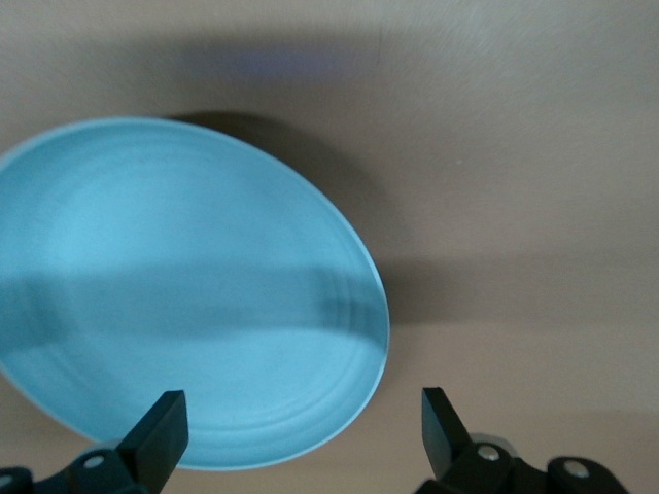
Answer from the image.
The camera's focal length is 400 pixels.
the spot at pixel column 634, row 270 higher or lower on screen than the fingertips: higher
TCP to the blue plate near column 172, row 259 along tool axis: 3.7 cm
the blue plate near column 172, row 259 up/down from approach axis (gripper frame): up 5.0 cm
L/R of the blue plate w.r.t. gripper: left
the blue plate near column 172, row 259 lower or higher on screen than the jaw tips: higher
